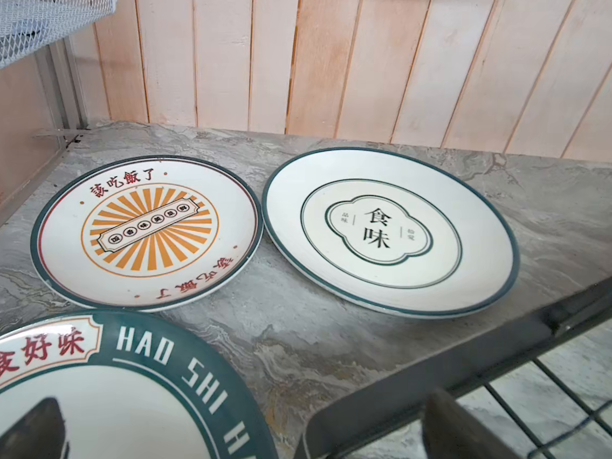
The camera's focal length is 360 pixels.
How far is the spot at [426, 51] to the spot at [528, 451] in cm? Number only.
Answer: 36.7
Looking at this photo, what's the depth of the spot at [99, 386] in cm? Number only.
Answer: 18.4
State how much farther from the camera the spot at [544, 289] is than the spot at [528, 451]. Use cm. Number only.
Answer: 9.5
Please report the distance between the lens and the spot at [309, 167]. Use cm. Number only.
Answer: 37.9
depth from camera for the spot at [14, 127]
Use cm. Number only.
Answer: 34.8
